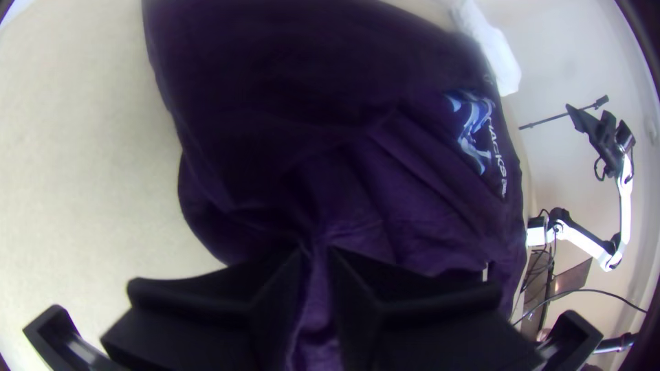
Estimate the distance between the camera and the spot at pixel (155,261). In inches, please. roughly 3.7 inches
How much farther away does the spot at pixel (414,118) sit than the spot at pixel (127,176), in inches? roughly 3.8 inches
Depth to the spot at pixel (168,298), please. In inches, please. roughly 1.4 inches
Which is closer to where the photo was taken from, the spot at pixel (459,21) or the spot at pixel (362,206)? the spot at pixel (362,206)
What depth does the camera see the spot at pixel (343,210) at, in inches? roughly 5.8 inches
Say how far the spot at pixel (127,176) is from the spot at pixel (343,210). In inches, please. roughly 5.0 inches
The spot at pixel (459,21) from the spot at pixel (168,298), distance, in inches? roughly 27.4 inches
